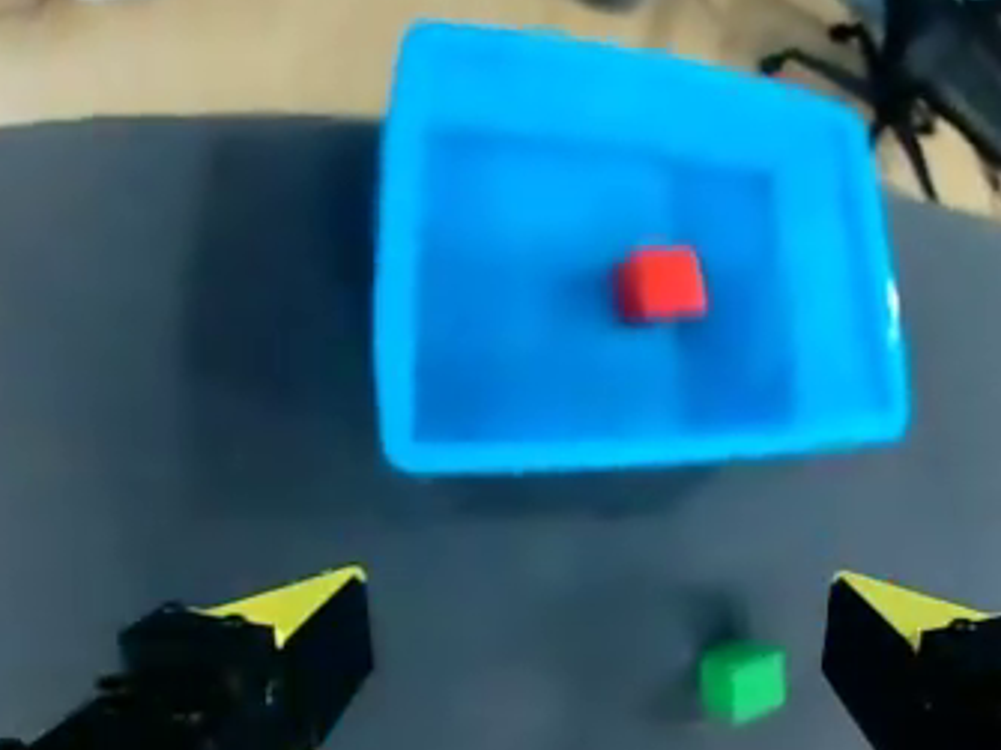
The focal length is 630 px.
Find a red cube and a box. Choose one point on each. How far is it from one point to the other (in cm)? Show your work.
Red cube: pixel (658, 285), depth ~ 27.7 cm
Box: pixel (437, 339), depth ~ 26.7 cm
Difference across the image ~ 9.9 cm
Depth difference = 27.7 - 26.7 = 1.0 cm
Straight-line distance = sqrt(difference across the image**2 + depth difference**2) = sqrt(9.9**2 + 1.0**2) = 10.0 cm
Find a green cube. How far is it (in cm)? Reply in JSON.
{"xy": [742, 676], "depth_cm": 26.4}
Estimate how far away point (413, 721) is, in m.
0.232
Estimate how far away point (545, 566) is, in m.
0.267
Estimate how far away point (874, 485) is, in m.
0.349
